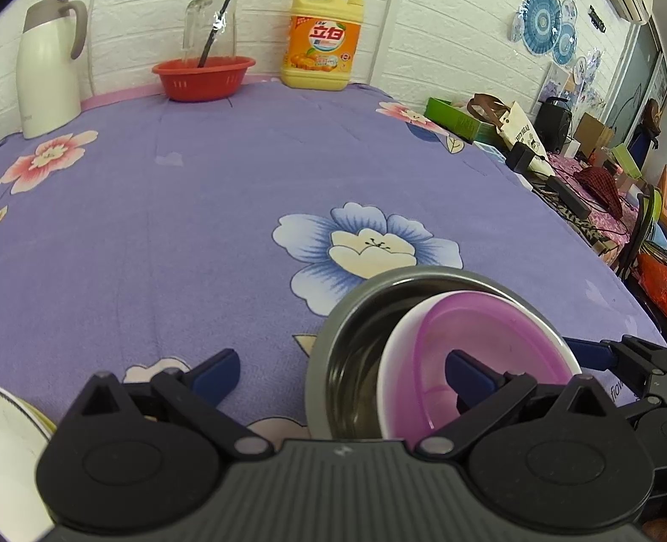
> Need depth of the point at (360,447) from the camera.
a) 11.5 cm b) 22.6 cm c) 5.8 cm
c
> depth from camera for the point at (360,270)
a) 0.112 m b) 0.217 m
b
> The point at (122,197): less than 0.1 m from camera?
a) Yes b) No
b
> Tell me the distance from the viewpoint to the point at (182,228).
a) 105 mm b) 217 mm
b
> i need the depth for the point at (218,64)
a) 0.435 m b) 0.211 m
a
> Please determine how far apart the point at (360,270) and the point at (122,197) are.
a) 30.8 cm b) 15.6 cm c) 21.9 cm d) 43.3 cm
c
